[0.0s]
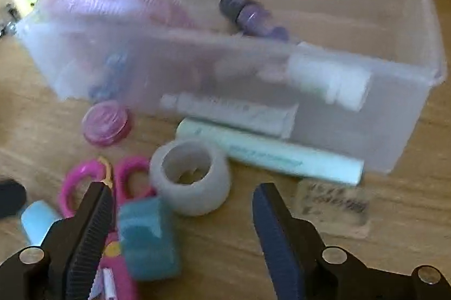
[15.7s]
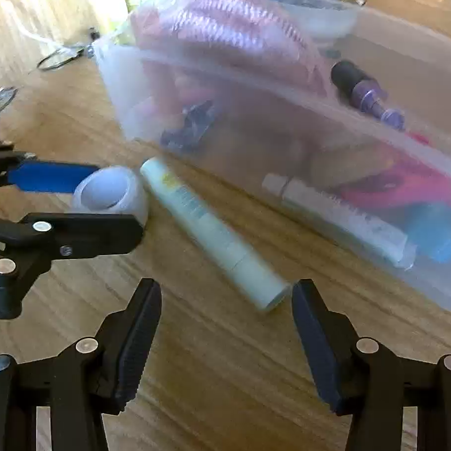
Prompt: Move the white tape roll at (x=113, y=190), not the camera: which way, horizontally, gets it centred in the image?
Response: Right

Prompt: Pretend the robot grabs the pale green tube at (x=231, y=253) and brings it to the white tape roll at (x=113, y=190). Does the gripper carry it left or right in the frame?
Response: Left

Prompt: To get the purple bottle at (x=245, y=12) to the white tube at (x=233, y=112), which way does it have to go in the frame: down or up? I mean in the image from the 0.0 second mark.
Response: Down

